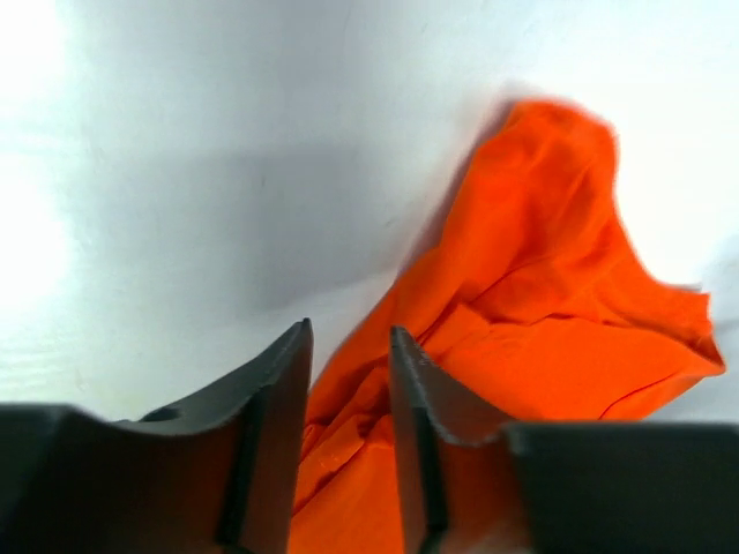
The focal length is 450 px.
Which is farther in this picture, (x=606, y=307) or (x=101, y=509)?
(x=606, y=307)

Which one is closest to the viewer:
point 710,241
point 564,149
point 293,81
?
point 293,81

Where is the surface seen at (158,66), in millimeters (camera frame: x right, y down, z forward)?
(-54, -56, 117)

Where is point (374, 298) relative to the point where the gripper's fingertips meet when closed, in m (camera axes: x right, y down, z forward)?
(0.009, -0.010, 0.033)

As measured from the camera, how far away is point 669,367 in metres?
0.27

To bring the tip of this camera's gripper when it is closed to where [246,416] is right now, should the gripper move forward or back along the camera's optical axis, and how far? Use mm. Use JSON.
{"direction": "back", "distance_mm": 70}

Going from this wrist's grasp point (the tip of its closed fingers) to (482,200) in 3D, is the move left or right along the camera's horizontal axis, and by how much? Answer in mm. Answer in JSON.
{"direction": "right", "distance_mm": 48}

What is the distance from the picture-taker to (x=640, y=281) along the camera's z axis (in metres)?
0.24

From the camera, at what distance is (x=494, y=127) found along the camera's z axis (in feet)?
0.56

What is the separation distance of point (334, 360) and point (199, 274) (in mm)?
67

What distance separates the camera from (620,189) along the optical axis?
217 mm

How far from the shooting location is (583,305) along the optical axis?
0.23m

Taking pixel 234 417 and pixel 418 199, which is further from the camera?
pixel 418 199

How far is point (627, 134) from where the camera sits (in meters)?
0.20

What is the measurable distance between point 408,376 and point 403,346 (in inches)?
0.88

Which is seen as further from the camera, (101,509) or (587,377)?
(587,377)

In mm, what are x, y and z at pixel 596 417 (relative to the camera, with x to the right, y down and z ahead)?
(140, 84, 274)

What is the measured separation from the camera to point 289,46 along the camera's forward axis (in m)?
0.13

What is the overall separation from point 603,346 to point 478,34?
0.592 ft

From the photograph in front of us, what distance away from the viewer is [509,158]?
164 millimetres

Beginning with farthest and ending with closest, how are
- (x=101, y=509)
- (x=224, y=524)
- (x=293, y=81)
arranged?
(x=293, y=81), (x=224, y=524), (x=101, y=509)

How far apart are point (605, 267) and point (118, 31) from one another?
7.55 inches

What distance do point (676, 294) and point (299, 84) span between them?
254 millimetres

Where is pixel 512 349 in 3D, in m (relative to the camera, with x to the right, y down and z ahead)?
(0.068, 0.033, 0.212)

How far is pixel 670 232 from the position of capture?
0.25 metres

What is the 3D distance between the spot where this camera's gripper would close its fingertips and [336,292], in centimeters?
2.8

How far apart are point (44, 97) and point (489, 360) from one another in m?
0.19
